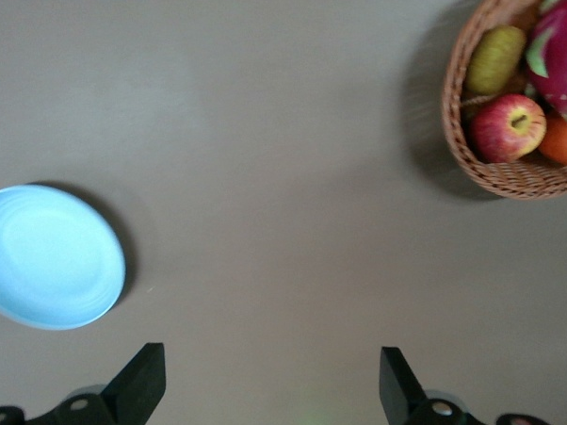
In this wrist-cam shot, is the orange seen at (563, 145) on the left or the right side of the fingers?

Right

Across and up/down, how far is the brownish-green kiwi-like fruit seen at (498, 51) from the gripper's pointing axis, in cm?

21.3cm to the right, 22.2cm up

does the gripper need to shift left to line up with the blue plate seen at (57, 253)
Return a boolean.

True

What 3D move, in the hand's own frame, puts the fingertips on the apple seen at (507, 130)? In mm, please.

231mm to the right, 146mm up, 228mm forward

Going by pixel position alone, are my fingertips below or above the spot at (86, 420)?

Above

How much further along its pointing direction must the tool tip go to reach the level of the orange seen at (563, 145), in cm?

24.7cm

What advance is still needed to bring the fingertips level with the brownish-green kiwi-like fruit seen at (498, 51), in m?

0.218m

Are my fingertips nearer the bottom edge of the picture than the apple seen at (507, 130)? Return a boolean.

True

